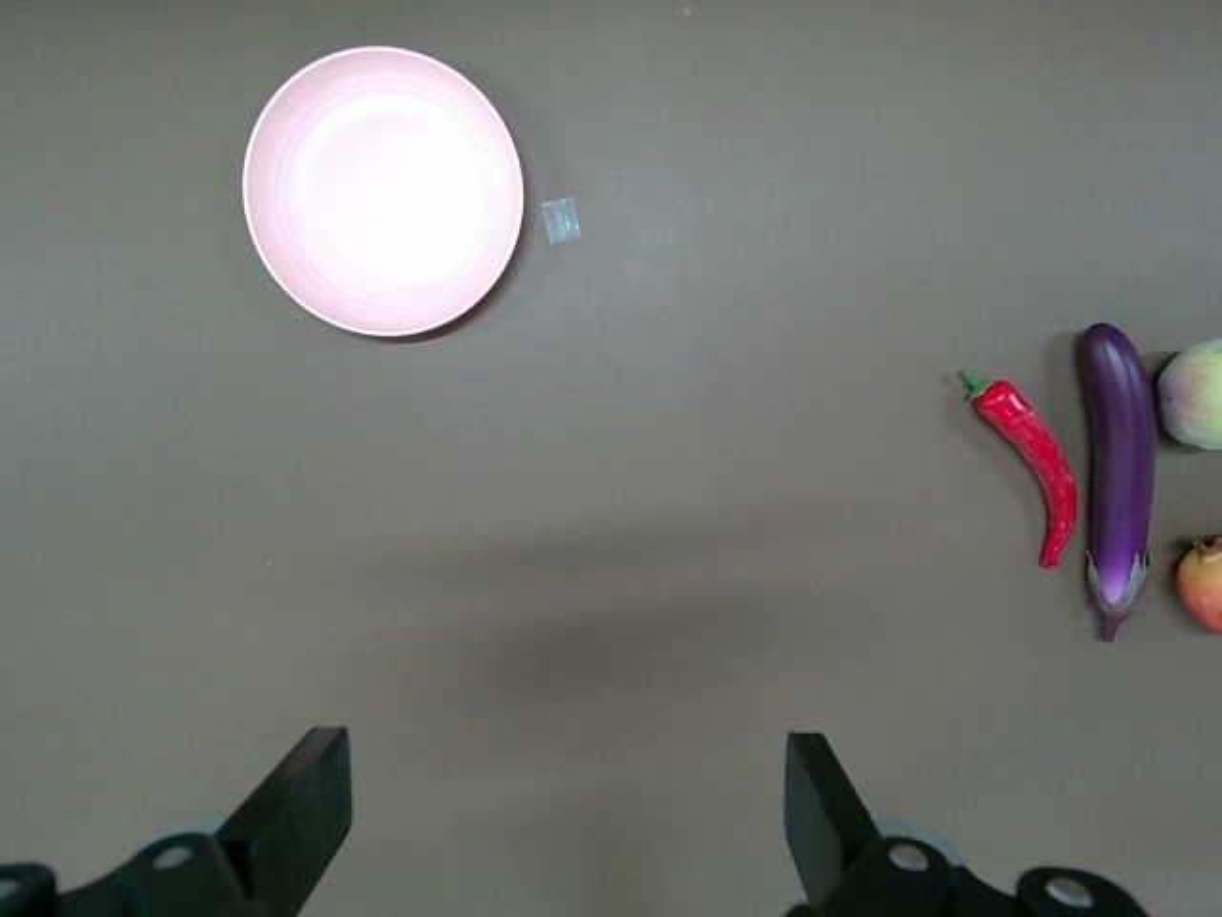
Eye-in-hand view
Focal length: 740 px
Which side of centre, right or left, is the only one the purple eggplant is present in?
right
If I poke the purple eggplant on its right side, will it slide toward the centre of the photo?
yes
